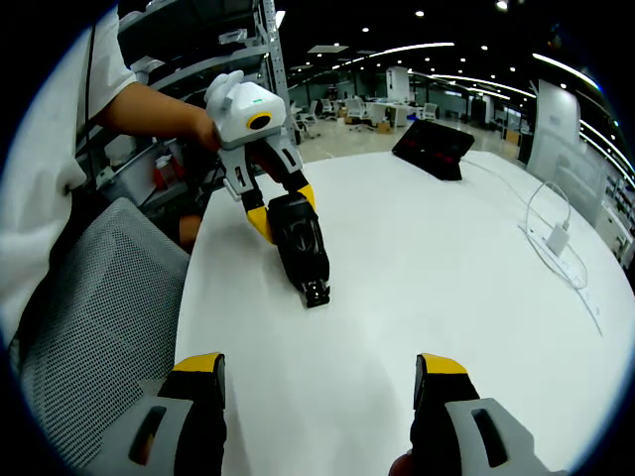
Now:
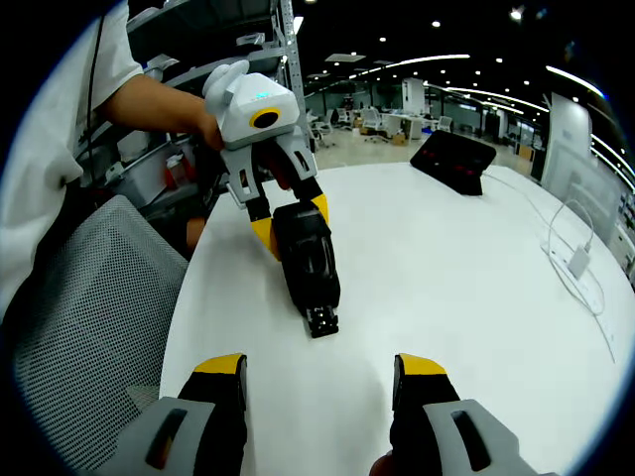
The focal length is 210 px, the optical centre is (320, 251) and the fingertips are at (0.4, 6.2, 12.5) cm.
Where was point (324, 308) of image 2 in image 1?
[316, 281]
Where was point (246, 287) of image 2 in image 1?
[244, 272]
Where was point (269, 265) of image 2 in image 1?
[265, 250]
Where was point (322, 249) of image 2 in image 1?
[312, 230]
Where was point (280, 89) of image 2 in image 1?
[271, 96]
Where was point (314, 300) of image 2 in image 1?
[307, 274]
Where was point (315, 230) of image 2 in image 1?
[304, 215]
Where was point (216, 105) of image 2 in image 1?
[216, 110]
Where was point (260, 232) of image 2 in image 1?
[256, 220]
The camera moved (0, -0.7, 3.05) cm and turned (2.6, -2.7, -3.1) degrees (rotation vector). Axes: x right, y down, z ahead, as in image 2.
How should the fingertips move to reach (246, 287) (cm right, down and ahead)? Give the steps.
Same point in image 1: (244, 272)
Lens distortion: small
Without the rotation = (244, 272) rotated by (-2.6, 2.7, 3.1) degrees = (253, 277)
Parallax in y = 277 - 287 = -10 px
Pixels from centre = 277 - 251 = 26 px
Depth = (focal length × move down - pixels from centre × move ahead) / parallax = (210 × (-0.7) - 26 × 3.05) / (-10) = (-147 - 79.3) / (-10) = -226.3 / (-10) = 22.6 cm
Right of the camera ≈ -8.3 cm
Down from the camera ≈ 4.1 cm
From the fingertips = (right, down, depth) - fingertips = (-8.3, 4.1, 22.6) - (0.4, 6.2, 12.5) = (-8.7, -2.1, 10.1) cm
Would the fingertips close on that exact spot? no
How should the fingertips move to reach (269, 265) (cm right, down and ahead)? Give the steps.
Same point in image 1: (265, 250)
Lens distortion: small
Without the rotation = (265, 250) rotated by (-2.6, 2.7, 3.1) degrees = (275, 257)
Parallax in y = 257 - 265 = -8 px, too small to triangulate
Estimated depth ≈ 25.1 cm
Right of the camera = (x - centre x) × depth / focal length = (269 - 320) × 25.1 / 210 = -6.1 cm
Down from the camera = (y - centre y) × depth / focal length = (265 - 251) × 25.1 / 210 = 1.7 cm
From the fingertips = (right, down, depth) - fingertips = (-6.1, 1.7, 25.1) - (0.4, 6.2, 12.5) = (-6.5, -4.5, 12.6) cm
Would the fingertips close on that exact spot? no
